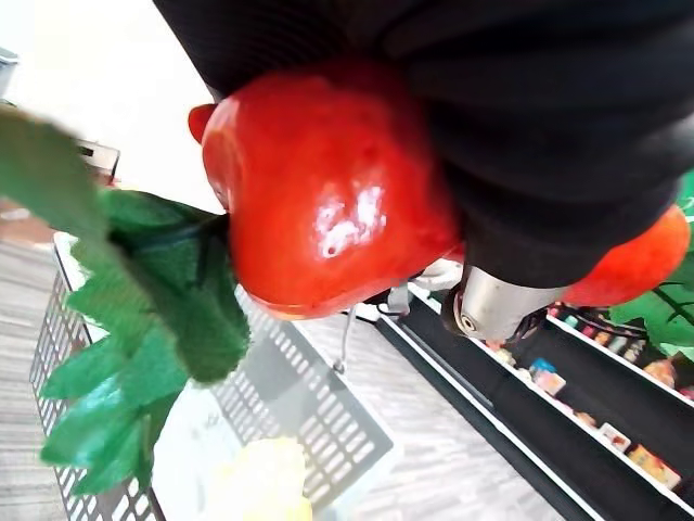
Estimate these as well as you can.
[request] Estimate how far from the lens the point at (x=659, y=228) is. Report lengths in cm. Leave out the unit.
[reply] 10.2
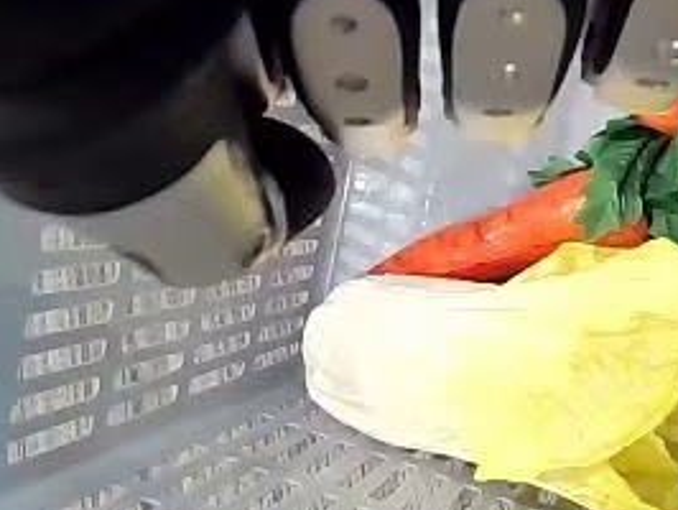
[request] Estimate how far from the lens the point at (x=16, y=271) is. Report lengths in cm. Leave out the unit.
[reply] 27.4
